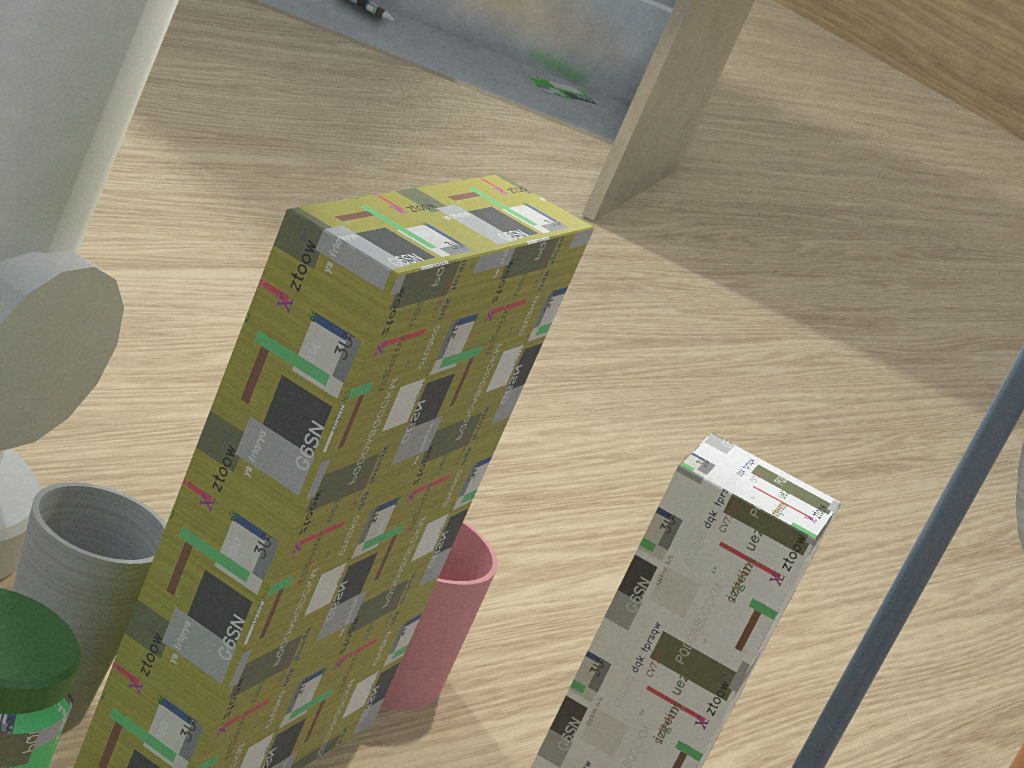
### Distance of the cup at x=86, y=576 from the lens, in inches? No need to be exact. Return JSON.
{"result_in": 34}

### Distance of the box at x=334, y=473 from the lens, in inches? No need to be exact. Return JSON.
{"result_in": 32}

### Distance of the spot at x=124, y=227 from the lens, in inches? No need to be exact. Return JSON.
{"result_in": 60}

